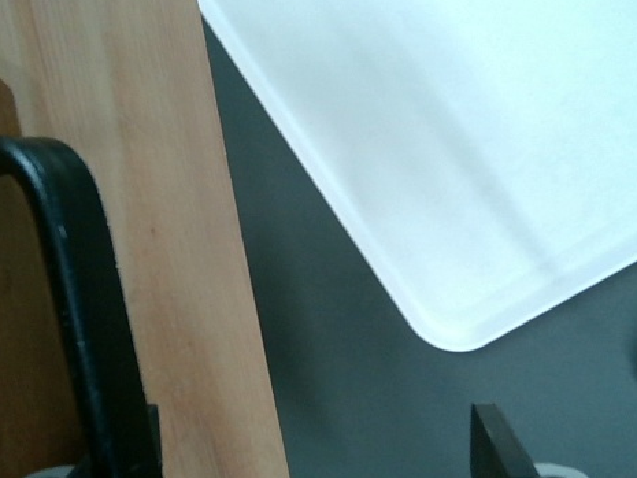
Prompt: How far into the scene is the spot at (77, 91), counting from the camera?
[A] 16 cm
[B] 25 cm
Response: [A]

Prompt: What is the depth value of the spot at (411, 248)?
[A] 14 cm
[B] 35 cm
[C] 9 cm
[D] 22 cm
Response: [B]

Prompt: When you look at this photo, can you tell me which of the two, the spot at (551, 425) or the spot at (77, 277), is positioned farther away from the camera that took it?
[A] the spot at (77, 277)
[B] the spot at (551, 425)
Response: [B]

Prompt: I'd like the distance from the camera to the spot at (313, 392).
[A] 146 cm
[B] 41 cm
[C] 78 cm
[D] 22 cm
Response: [B]

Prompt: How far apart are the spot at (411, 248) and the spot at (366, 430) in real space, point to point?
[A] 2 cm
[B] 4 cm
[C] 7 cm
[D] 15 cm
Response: [D]

